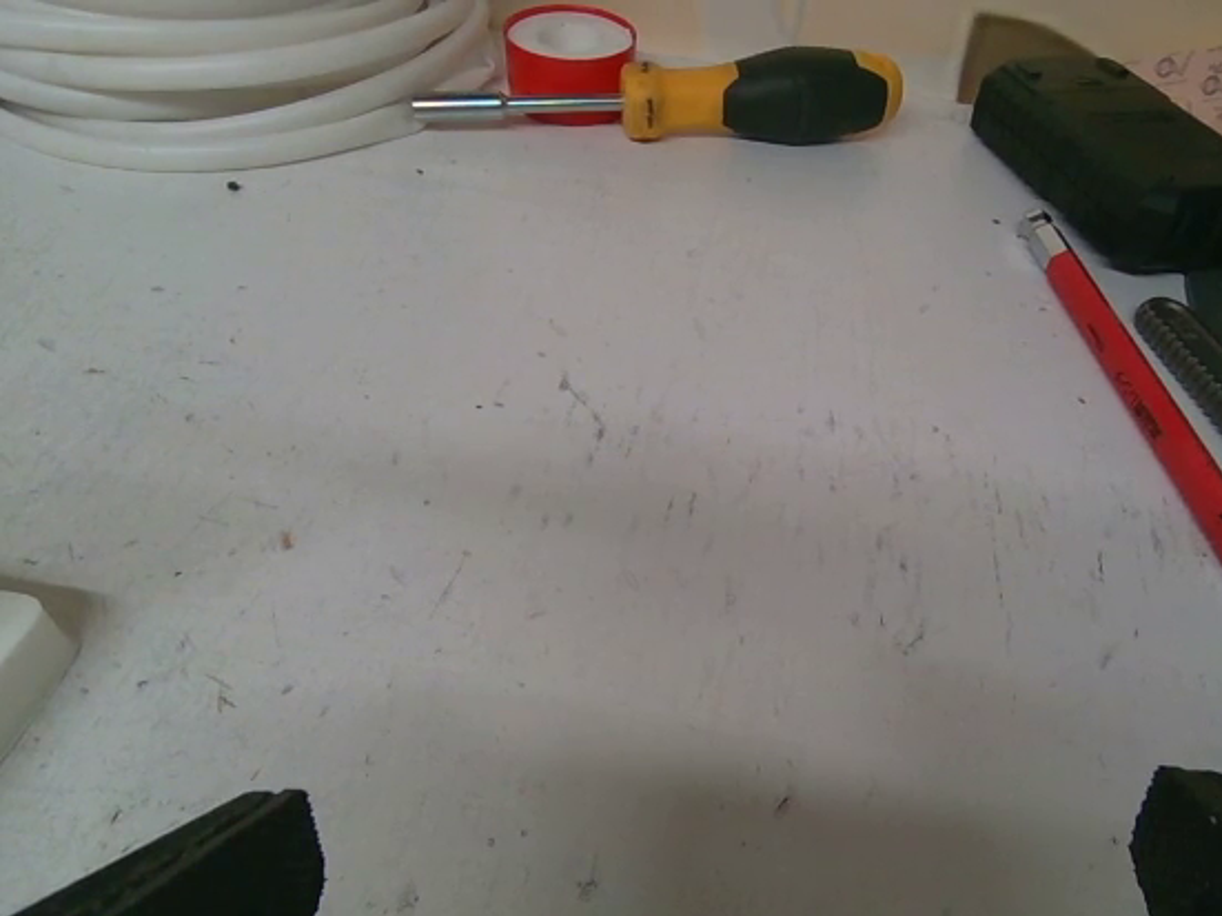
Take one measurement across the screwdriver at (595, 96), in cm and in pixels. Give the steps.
Physical size ~ 18.3 cm
Endpoints: (424, 96), (901, 96)
Size in pixels = 901 - 424 = 477 px
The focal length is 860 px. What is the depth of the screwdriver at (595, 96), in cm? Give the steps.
Distance = focal length * physical size / size in pixels = 860 * 18.3 / 477 = 33.0 cm
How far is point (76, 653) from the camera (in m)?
0.174
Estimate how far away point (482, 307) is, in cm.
25.7
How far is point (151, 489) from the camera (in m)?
0.203
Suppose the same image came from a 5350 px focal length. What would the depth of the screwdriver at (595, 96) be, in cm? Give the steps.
Distance = focal length * physical size / size in pixels = 5350 * 18.3 / 477 = 205.3 cm
